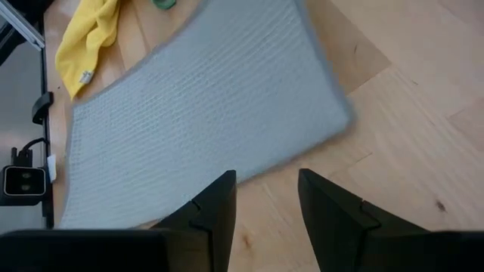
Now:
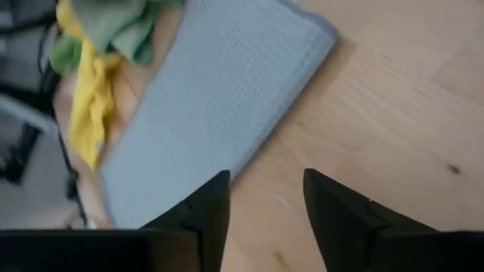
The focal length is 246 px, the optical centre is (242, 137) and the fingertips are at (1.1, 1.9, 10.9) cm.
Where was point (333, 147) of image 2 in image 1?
[335, 153]
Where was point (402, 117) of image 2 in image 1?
[410, 144]
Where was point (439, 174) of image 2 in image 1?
[426, 207]
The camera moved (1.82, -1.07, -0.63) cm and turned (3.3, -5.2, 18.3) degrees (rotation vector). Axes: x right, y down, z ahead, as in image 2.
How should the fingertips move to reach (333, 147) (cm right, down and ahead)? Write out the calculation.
Match in image 1: (335, 153)
Lens distortion: small
Without the rotation = (335, 153) rotated by (-3.3, 5.2, -18.3) degrees = (364, 133)
Shift in x = 364 − 333 = 31 px
Pixels from centre = 364 − 242 = 122 px
Depth = (focal length × move right − pixels from centre × move ahead) ÷ shift = (246 × 1.82 − 122 × (-0.63)) ÷ 31 = (447.72 − (-76.86)) ÷ 31 = 524.58 ÷ 31 = 16.9 cm
Right of the camera = (x − centre x) × depth ÷ focal length = (333 − 242) × 16.9 ÷ 246 = 6.3 cm
Down from the camera = (y − centre y) × depth ÷ focal length = (147 − 137) × 16.9 ÷ 246 = 0.7 cm
Offset = (right, down, depth) − fingertips = (6.3, 0.7, 16.9) − (1.1, 1.9, 10.9) = (5.2, -1.2, 6.0) cm
Is that point where the fingertips would close? no
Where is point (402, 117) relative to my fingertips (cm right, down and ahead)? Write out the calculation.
Match in image 1: (410, 144)
Lens distortion: small
Without the rotation = (410, 144) rotated by (-3.3, 5.2, -18.3) degrees = (439, 99)
Shift in x = 439 − 402 = 37 px
Pixels from centre = 439 − 242 = 197 px
Depth = (focal length × move right − pixels from centre × move ahead) ÷ shift = (246 × 1.82 − 197 × (-0.63)) ÷ 37 = (447.72 − (-124.11)) ÷ 37 = 571.83 ÷ 37 = 15.5 cm
Right of the camera = (x − centre x) × depth ÷ focal length = (402 − 242) × 15.5 ÷ 246 = 10.1 cm
Down from the camera = (y − centre y) × depth ÷ focal length = (117 − 137) × 15.5 ÷ 246 = -1.3 cm
Offset = (right, down, depth) − fingertips = (10.1, -1.3, 15.5) − (1.1, 1.9, 10.9) = (9.0, -3.2, 4.6) cm
Is that point where the fingertips would close? no
